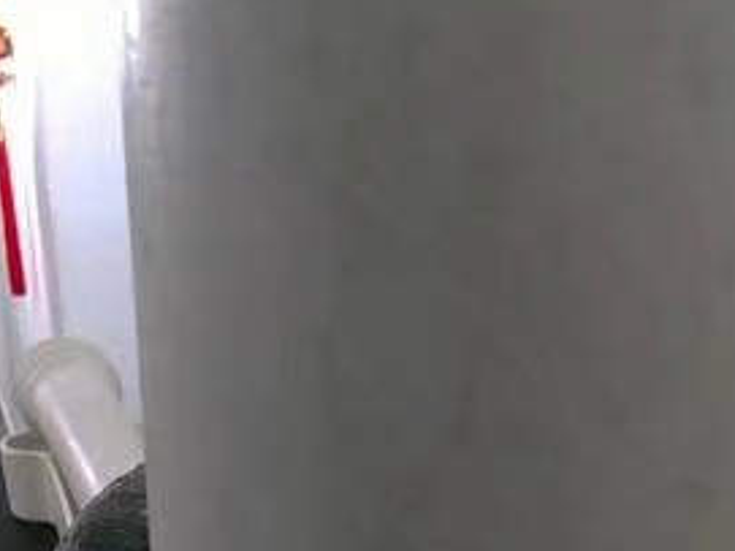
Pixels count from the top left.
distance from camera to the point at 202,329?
It's roughly 2.2 in from the lens.
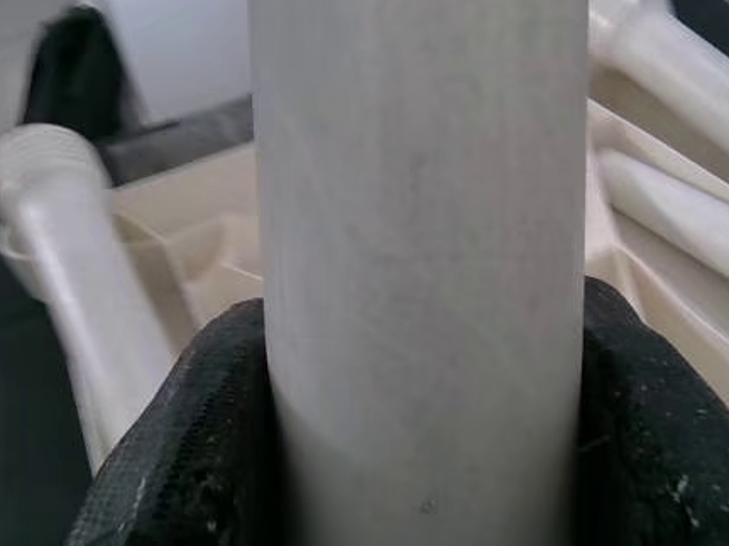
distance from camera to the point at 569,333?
It's roughly 2.6 in from the lens.
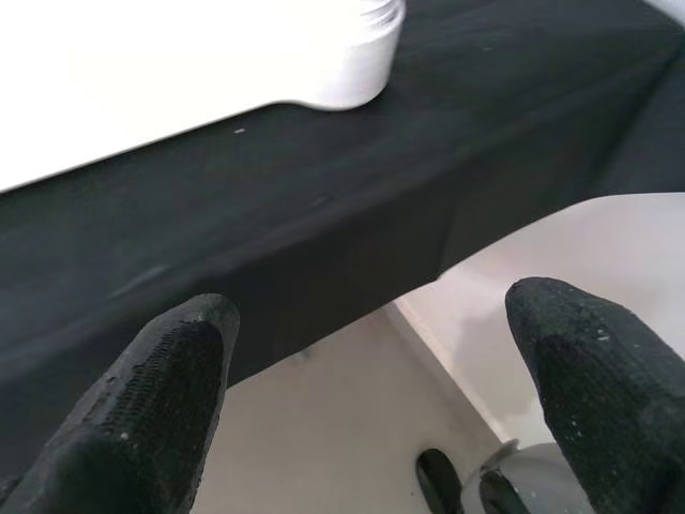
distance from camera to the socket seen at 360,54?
It's roughly 7.9 in from the lens.
